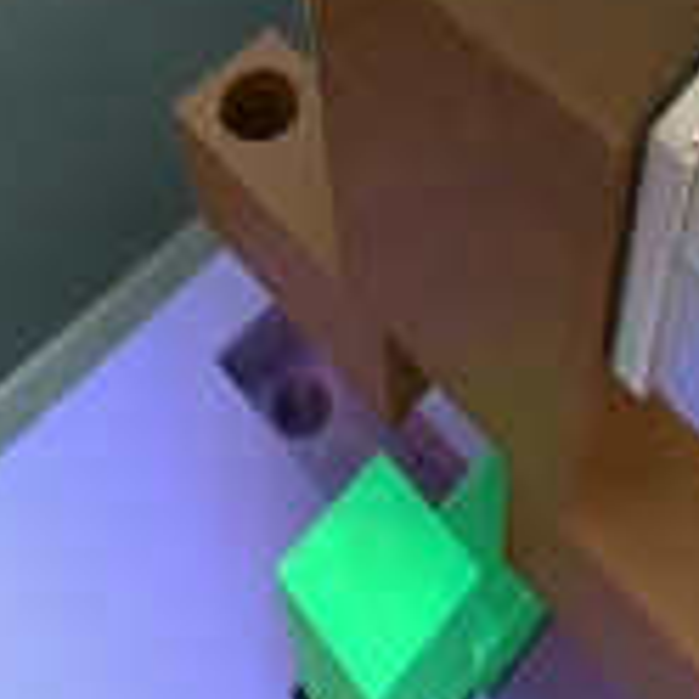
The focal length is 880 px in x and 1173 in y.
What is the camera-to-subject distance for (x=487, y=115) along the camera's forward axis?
0.381 ft

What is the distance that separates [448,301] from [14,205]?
0.209 metres

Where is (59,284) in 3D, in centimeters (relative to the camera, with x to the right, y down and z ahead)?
(-10.5, -1.8, 33.5)

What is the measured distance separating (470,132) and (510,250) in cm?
1.5

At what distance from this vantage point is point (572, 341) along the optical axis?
0.411 feet

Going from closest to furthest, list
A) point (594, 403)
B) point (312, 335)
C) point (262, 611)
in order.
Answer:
point (594, 403) < point (312, 335) < point (262, 611)

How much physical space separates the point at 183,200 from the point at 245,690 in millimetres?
177

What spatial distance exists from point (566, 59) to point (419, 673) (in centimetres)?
10.3

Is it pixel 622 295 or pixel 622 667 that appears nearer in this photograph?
pixel 622 295

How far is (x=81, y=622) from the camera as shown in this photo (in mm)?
234

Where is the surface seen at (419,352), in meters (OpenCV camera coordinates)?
(0.014, 0.000, 0.168)

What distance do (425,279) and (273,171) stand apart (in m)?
0.059

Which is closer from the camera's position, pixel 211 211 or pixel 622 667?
pixel 622 667

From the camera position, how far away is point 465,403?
6.44 inches

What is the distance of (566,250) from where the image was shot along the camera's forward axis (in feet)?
0.380

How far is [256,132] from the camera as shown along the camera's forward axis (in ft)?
0.736

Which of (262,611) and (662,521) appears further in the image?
(262,611)

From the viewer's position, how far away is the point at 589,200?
108 millimetres

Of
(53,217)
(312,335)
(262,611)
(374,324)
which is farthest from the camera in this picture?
(53,217)

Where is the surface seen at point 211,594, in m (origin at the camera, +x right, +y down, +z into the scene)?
(-0.036, 0.048, 0.235)

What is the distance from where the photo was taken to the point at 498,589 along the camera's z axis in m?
0.219

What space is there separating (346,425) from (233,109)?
0.306 feet

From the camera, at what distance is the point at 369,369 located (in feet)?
0.633
